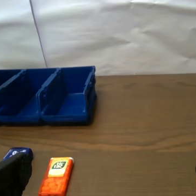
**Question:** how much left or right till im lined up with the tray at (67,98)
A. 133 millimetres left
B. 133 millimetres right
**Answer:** A

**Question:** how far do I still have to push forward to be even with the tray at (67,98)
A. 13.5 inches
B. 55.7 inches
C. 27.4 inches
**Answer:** A

